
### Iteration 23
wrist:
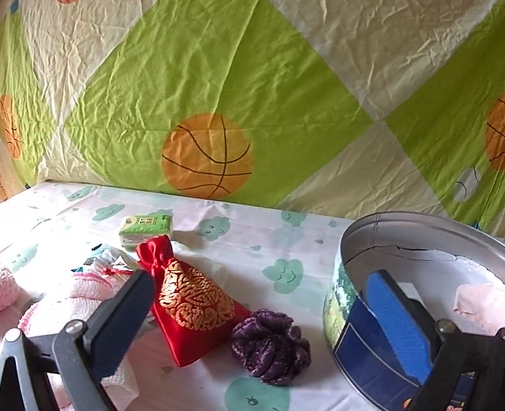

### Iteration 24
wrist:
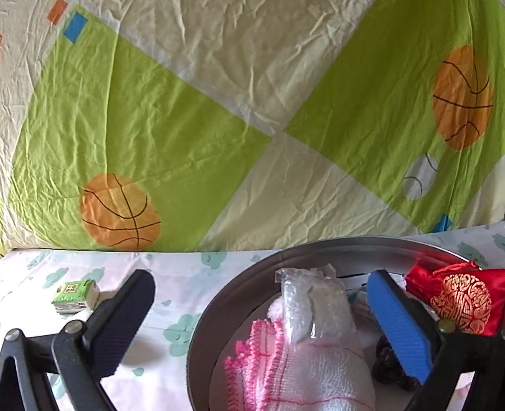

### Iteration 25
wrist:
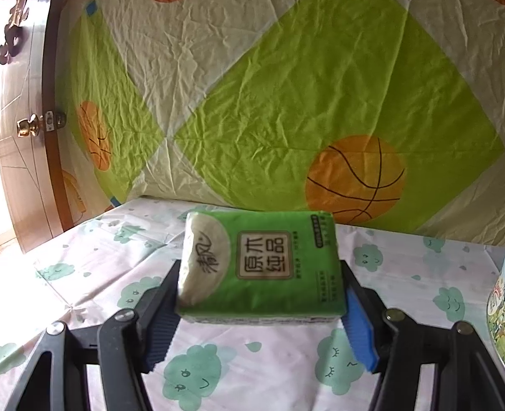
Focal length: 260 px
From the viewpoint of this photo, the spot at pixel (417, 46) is 0.234 metres away.
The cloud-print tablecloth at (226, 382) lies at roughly 0.161 metres from the camera.
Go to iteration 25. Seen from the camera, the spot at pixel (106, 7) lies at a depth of 0.374 metres.
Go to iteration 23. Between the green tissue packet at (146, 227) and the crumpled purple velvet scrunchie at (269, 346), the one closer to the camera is the crumpled purple velvet scrunchie.
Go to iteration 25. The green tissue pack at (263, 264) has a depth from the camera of 0.100 metres.
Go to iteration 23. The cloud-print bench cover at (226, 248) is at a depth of 0.323 metres.
